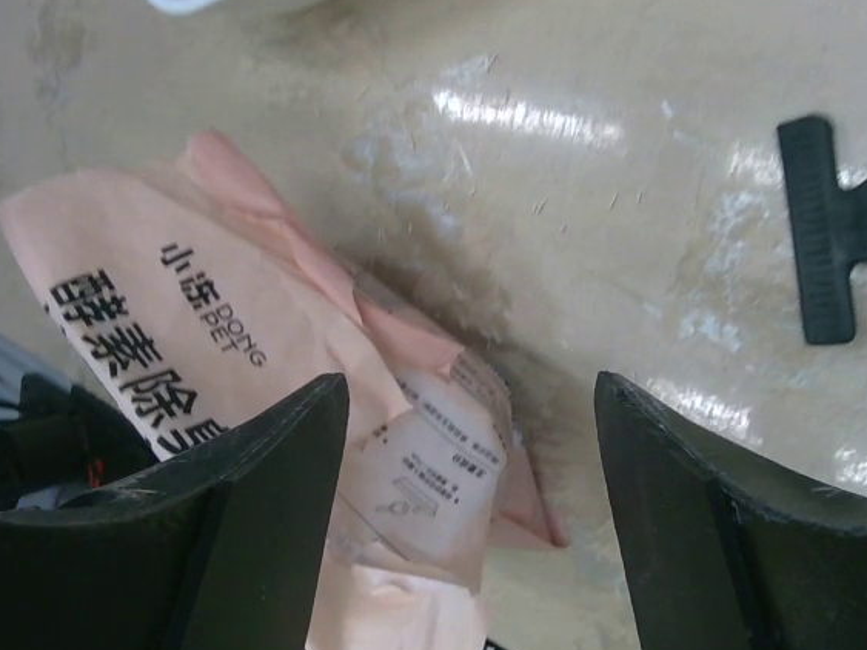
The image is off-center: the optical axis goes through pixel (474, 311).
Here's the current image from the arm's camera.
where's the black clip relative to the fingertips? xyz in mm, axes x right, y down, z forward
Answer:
(156, -52, 111)
